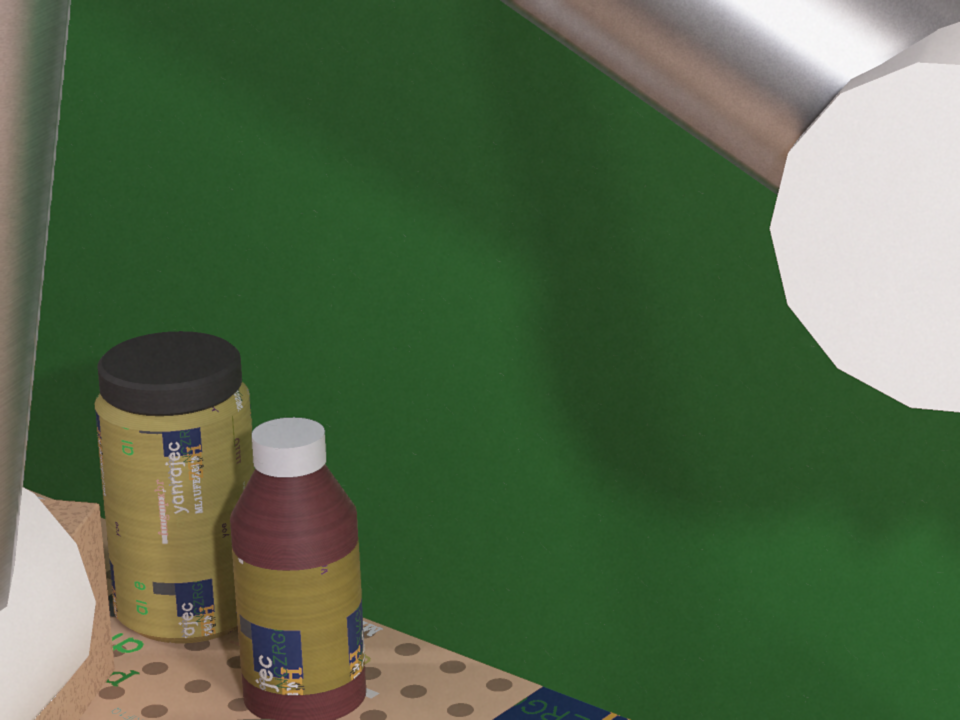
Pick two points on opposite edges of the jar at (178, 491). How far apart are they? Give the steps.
Actual size ≈ 13.8 cm
Endpoints: (167, 332), (189, 642)
Size in the image = sqrt((189 - 167)^2 + (642 - 332)^2) = 311 px
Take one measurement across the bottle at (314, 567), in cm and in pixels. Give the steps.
Actual size ≈ 5.2 cm
Endpoints: (234, 573), (359, 565)
Size in the image = sqrt((359 - 234)^2 + (573 - 565)^2) = 125 px
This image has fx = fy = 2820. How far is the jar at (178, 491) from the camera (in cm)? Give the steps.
Distance = focal length * actual size / size in the image = 2820 * 13.8 / 311 = 125.1 cm
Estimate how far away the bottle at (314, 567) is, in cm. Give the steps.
Distance = focal length * actual size / size in the image = 2820 * 5.2 / 125 = 117.3 cm
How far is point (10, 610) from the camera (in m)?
0.907
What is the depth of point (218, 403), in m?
1.217
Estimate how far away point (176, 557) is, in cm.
123.2
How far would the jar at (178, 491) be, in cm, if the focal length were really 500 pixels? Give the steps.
Distance = focal length * actual size / size in the image = 500 * 13.8 / 311 = 22.2 cm
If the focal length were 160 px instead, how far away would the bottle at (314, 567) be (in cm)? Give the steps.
Distance = focal length * actual size / size in the image = 160 * 5.2 / 125 = 6.7 cm
